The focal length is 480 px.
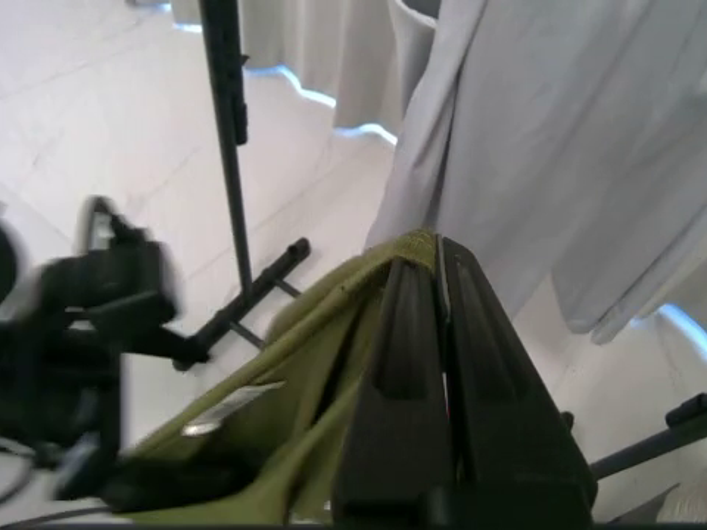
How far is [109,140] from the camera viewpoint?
4.351 feet

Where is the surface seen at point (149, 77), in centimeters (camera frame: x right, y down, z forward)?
(-62.7, -58.1, 151.0)

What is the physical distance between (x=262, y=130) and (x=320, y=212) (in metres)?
0.354

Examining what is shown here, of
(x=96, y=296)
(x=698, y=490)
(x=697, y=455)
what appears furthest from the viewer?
(x=697, y=455)

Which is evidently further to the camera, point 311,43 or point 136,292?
point 311,43

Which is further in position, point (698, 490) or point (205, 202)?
point (205, 202)

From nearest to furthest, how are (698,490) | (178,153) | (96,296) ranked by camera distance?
(96,296), (698,490), (178,153)

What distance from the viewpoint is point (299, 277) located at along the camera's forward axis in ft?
3.749

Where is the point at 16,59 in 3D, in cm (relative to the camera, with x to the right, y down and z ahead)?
(-100.0, -61.3, 148.1)

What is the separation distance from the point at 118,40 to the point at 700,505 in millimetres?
1892

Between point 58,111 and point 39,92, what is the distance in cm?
10.2

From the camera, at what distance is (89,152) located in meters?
1.294

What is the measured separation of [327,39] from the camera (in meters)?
1.343

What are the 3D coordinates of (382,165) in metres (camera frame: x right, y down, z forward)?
(0.086, -0.293, 1.398)

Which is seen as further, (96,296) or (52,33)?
(52,33)

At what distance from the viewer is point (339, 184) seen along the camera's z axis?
1.338 metres

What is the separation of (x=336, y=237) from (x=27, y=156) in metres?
0.806

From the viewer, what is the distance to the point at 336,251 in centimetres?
120.0

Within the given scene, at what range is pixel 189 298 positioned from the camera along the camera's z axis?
3.545 ft

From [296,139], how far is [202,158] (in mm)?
274

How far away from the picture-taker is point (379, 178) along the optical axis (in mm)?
1363

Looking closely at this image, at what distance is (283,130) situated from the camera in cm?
144.0

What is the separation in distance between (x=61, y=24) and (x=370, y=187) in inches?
46.76
